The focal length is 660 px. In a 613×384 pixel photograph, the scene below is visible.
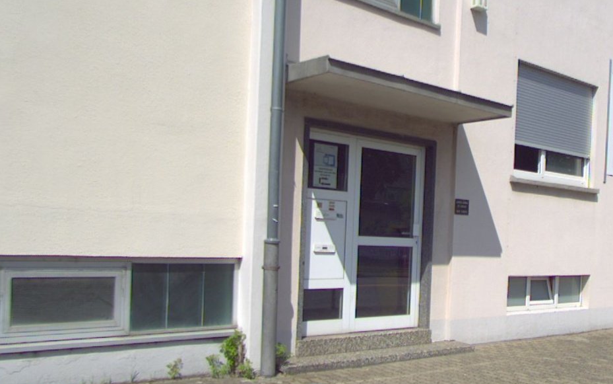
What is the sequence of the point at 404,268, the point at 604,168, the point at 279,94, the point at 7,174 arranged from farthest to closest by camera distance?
the point at 604,168
the point at 404,268
the point at 279,94
the point at 7,174

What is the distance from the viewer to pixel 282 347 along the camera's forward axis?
597 centimetres

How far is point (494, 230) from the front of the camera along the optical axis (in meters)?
8.09

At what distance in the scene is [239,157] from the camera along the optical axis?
240 inches

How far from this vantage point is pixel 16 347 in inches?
196

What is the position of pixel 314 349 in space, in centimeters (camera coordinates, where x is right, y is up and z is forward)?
(8, -149, 641)

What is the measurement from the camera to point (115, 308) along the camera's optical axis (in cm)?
540

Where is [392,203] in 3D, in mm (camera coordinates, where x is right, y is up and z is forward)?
(1156, -141, 8645)

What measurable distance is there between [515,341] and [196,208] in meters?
4.58

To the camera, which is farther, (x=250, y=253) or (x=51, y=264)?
(x=250, y=253)

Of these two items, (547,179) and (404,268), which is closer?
(404,268)

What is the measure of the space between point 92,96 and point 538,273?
628cm

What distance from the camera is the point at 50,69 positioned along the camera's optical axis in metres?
5.21

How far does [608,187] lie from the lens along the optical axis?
9634 millimetres

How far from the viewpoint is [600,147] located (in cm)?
949

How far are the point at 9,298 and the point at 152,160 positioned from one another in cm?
148

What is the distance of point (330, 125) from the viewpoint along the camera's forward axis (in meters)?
6.69

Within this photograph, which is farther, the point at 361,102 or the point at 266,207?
the point at 361,102

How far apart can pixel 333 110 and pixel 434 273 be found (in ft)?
7.37

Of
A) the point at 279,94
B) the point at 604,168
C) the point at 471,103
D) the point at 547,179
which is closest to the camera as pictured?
the point at 279,94

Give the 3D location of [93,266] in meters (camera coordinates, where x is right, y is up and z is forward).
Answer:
(-1.67, -0.58, 5.37)

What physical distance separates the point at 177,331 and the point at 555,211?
5607mm

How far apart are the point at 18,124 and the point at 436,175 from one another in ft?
14.2
